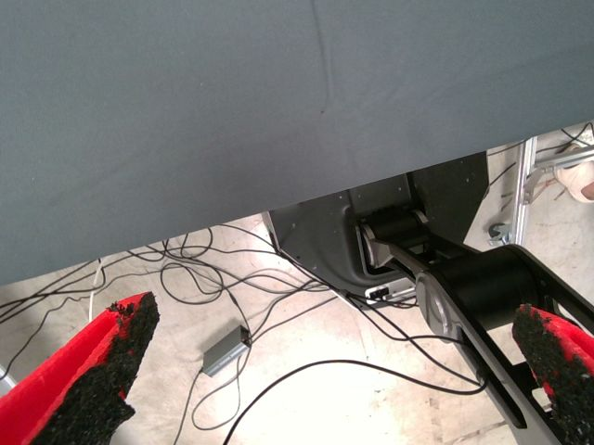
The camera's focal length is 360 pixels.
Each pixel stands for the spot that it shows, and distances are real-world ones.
dist the point at (129, 386) to the point at (483, 275)? No need to be exact.
The estimated distance from the point at (483, 275) to the point at (129, 386) is 0.61 m.
How much further away from here is the point at (319, 336) than the point at (35, 315)? No need to be exact.
In this image, the point at (319, 336) is behind the point at (35, 315) by roughly 0.34 m.
how far away is the point at (118, 317) from the camera in this shot
No need to be exact.
The camera is separated from the point at (118, 317) by 0.08 m.
How far away from the viewer does the point at (483, 275) sit? No need to be exact.
The distance from the camera to the point at (483, 275) is 0.59 m.
How far away does the point at (129, 386) sit from the point where this was shot? No need to be exact.
The range from the camera to the point at (129, 386) is 0.08 m.
